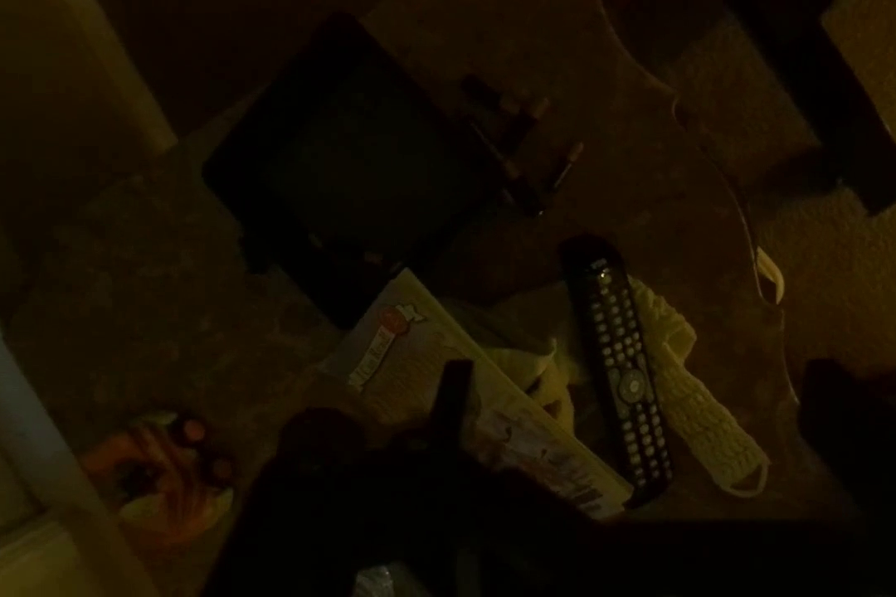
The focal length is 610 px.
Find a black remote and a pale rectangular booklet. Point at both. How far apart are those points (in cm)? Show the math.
Black remote: at (591, 262), depth ≈ 43.1 cm
Pale rectangular booklet: at (407, 337), depth ≈ 44.2 cm
Difference in the image plane ≈ 14.3 cm
Depth difference = 44.2 - 43.1 = 1.1 cm
Straight-line distance = √(difference in the image plane² + depth difference²) = √(14.3² + 1.1²) = 14.3 cm
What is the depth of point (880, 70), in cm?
90.0
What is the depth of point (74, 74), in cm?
101.7
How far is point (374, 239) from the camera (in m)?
0.501
